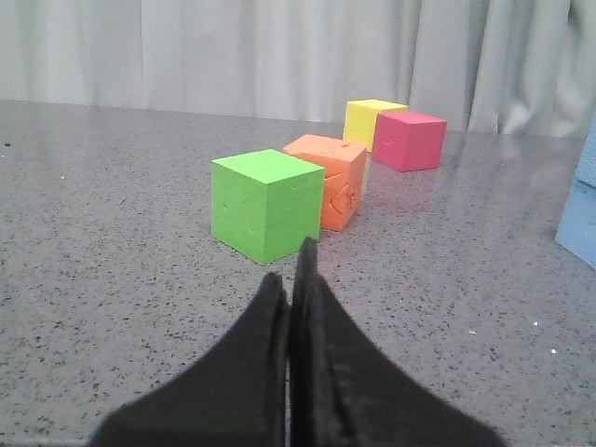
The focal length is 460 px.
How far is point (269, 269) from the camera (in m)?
0.31
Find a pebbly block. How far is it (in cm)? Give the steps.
Position in the image: (408, 137)
Edges: (374, 135), (441, 147)
Apparent span = √((441 - 374)² + (147 - 135)²) = 68 px
True span ≈ 8.2 cm
Distance from the camera = focal length × true span / apparent span = 460 × 8.2 / 68 = 55.5 cm
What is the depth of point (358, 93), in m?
0.77
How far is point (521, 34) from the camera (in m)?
0.75
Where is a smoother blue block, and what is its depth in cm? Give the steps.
Position in the image: (575, 235)
Edges: (575, 180), (575, 254)
Apparent span = 254 - 180 = 74 px
True span ≈ 6.0 cm
Distance from the camera = focal length × true span / apparent span = 460 × 6.0 / 74 = 37.3 cm
